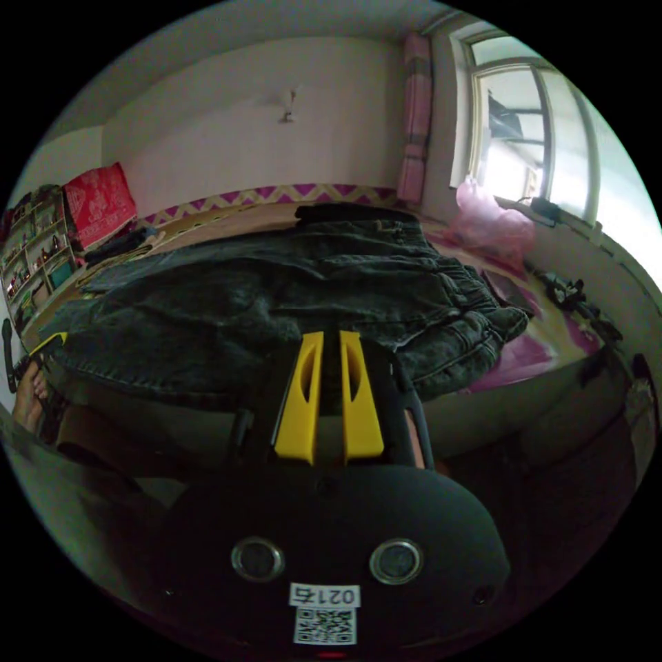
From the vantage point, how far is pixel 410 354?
22.0 centimetres

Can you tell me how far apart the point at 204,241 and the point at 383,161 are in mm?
1939

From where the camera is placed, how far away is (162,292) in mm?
308

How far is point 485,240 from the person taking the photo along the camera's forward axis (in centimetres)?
64.3

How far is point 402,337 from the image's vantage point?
24.0 centimetres

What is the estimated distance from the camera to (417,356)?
0.22 metres

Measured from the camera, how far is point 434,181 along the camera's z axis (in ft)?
4.09

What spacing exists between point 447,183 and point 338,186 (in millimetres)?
1072

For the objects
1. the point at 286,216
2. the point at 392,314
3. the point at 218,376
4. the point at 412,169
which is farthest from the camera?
the point at 412,169

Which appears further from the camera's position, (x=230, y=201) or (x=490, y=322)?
(x=230, y=201)

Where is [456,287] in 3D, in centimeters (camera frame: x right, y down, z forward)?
(20.4, -7.7, 28.3)

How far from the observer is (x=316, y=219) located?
606 mm

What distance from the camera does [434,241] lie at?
70.4cm

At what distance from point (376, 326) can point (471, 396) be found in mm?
152

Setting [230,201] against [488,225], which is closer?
[488,225]

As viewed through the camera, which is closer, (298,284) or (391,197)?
(298,284)

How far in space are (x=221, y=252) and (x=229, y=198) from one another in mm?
1828

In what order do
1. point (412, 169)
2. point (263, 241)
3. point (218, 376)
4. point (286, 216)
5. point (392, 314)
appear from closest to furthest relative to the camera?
point (218, 376) < point (392, 314) < point (263, 241) < point (286, 216) < point (412, 169)

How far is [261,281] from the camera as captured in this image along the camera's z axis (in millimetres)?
306

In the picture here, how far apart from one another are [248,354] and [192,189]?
2.52 meters

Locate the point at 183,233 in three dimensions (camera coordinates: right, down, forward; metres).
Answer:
(-0.796, -0.539, 0.785)

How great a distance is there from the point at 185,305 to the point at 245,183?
2.10m

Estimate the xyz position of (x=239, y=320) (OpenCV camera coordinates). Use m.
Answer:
(-0.121, -0.019, 0.240)
